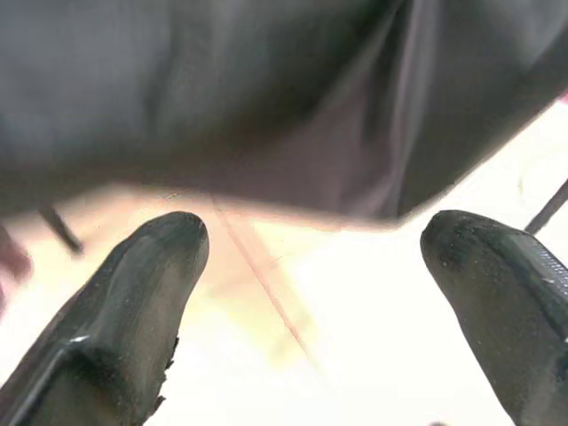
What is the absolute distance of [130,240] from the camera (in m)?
0.08

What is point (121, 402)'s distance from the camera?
6.2 centimetres

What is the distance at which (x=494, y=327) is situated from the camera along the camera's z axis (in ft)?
0.24

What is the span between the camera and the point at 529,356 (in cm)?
6.4

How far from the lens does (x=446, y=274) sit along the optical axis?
0.303 ft

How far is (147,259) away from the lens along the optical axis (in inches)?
2.75

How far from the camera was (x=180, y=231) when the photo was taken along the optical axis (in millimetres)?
85

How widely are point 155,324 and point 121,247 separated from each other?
1.8cm

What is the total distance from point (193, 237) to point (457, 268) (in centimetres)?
6.5

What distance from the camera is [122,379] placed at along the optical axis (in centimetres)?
6.0

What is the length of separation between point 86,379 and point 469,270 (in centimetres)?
7.8

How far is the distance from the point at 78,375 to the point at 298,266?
767 millimetres

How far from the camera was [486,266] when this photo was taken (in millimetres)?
75

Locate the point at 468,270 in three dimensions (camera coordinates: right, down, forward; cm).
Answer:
(4.2, 1.3, 8.2)

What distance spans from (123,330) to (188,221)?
38mm

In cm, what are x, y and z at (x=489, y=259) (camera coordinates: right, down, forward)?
(4.2, 0.9, 7.4)

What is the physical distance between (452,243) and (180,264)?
0.213ft

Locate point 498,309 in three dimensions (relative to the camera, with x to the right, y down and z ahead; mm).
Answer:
(42, 19, 72)
